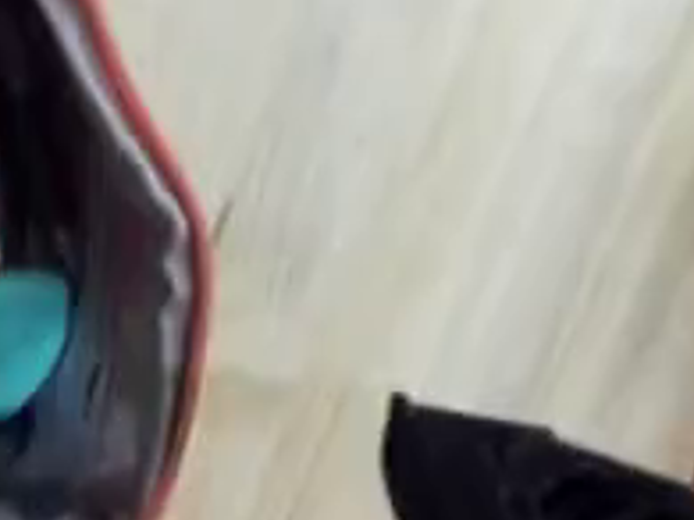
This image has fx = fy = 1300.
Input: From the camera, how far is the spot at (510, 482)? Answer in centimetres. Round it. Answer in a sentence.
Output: Relative to the camera, the spot at (510, 482) sits at a depth of 17 centimetres.
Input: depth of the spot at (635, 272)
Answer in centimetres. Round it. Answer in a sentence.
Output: The range from the camera to the spot at (635, 272) is 48 centimetres.
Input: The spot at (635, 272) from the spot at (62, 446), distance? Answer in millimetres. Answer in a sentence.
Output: The spot at (635, 272) and the spot at (62, 446) are 239 millimetres apart.
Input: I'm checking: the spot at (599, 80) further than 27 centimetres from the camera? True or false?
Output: True
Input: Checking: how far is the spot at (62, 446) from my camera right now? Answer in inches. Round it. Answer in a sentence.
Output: Seen from the camera, the spot at (62, 446) lies at a depth of 12 inches.
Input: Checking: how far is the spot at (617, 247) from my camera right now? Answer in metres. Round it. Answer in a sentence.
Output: The distance from the camera to the spot at (617, 247) is 0.48 metres.
